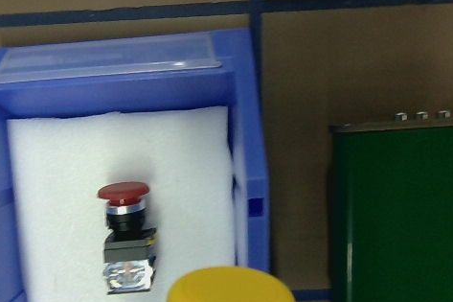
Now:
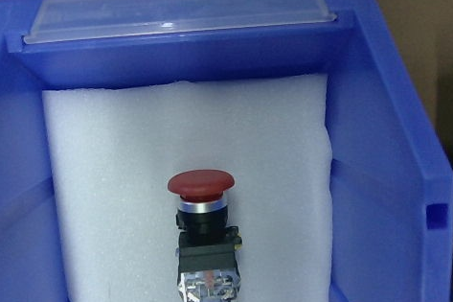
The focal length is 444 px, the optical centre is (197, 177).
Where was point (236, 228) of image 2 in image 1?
[154, 229]
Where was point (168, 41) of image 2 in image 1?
[98, 82]
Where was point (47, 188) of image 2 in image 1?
[7, 196]
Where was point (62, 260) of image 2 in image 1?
[19, 254]
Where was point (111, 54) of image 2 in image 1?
[53, 91]
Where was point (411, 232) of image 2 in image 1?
[247, 221]
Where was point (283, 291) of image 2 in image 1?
hidden
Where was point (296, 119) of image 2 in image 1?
[204, 143]
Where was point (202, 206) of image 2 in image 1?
[122, 209]
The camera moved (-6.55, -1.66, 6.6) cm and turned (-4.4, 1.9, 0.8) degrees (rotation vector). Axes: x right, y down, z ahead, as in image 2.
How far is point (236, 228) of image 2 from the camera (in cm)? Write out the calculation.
In image 1: (154, 229)
Lens distortion: small
Without the rotation = (154, 229) rotated by (4.4, -1.9, -0.8) degrees = (140, 195)
Shift in x = 140 − 236 = -96 px
Pixels from centre = 140 − 197 = -57 px
Depth = (focal length × move right − pixels from centre × move ahead) / shift = (444 × (-6.55) − (-57) × 6.6) / (-96) = (-2908.2 − (-376.2)) / (-96) = -2532 / (-96) = 26.4 cm
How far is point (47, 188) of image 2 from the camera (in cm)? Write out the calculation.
In image 1: (7, 196)
Lens distortion: small
Without the rotation = (7, 196) rotated by (4.4, -1.9, -0.8) degrees = (-11, 165)
Shift in x = -11 − 47 = -58 px
Pixels from centre = -11 − 197 = -208 px
Depth = (focal length × move right − pixels from centre × move ahead) / shift = (444 × (-6.55) − (-208) × 6.6) / (-58) = (-2908.2 − (-1372.8)) / (-58) = -1535.4 / (-58) = 26.5 cm
